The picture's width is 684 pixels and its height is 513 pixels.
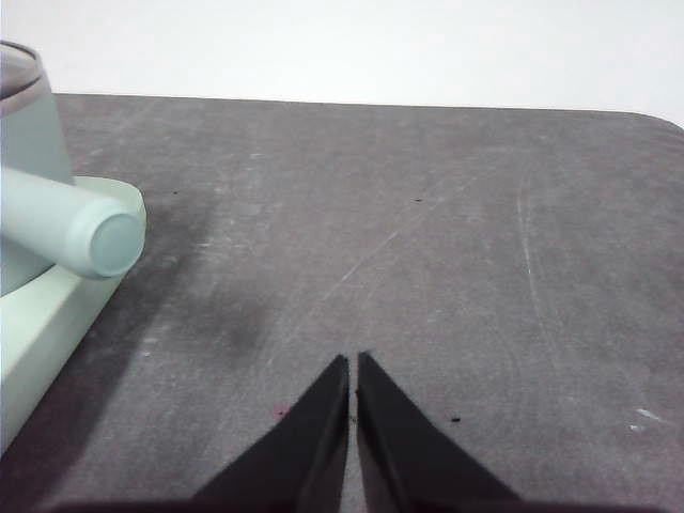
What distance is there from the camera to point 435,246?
38.5cm

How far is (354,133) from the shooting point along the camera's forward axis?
1.938 feet

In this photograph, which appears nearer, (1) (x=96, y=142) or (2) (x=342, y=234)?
(2) (x=342, y=234)

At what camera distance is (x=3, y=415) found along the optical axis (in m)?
0.193

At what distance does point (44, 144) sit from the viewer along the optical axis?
0.239 meters

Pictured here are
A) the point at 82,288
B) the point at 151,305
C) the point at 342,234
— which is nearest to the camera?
the point at 82,288

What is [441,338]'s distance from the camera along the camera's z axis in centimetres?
29.9

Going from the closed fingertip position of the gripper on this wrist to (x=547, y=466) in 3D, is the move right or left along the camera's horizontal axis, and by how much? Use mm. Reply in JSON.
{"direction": "right", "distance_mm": 93}

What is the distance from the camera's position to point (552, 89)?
2.168ft

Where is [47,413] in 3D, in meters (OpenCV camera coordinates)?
(-0.153, 0.080, 0.243)

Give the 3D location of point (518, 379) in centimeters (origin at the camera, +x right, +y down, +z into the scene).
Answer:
(9.5, 7.1, 27.3)

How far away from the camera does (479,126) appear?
0.626m

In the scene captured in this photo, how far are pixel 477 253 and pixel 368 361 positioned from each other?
279 millimetres

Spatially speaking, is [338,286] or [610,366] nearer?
[610,366]

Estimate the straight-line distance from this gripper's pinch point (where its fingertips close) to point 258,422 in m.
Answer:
0.141

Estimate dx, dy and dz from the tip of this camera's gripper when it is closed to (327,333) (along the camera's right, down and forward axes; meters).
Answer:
(-0.015, 0.020, 0.175)

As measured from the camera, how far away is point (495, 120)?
0.649 m

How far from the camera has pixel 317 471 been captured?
0.250 feet

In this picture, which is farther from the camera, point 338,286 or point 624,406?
point 338,286

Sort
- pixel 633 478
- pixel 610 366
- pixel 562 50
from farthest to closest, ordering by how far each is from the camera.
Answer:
pixel 562 50, pixel 610 366, pixel 633 478

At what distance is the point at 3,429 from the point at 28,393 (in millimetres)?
18

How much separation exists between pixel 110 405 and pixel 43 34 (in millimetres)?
609

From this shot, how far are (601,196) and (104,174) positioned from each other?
1.581 feet

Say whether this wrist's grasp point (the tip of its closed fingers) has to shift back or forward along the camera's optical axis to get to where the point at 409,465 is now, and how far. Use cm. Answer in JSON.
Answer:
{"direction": "back", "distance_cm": 4.9}

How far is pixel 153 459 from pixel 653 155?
0.598 m

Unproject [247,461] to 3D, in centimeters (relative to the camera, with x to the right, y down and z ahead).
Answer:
(-1.6, 3.2, 7.6)

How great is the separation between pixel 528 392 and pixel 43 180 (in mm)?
255
